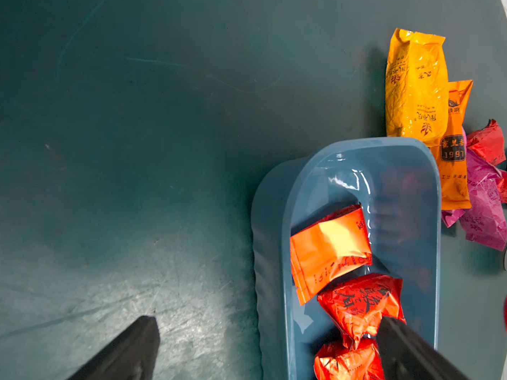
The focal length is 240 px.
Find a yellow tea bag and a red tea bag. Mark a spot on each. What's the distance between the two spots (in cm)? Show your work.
Yellow tea bag: at (416, 86), depth ≈ 22.4 cm
Red tea bag: at (366, 298), depth ≈ 20.7 cm
Difference across the image ≈ 18.7 cm
Depth difference = 22.4 - 20.7 = 1.7 cm
Total distance = √(difference across the image² + depth difference²) = √(18.7² + 1.7²) = 18.8 cm
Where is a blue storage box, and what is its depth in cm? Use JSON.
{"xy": [378, 172], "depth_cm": 22.6}
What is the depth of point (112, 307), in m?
0.144
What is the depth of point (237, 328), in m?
0.187
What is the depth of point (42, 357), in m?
0.129
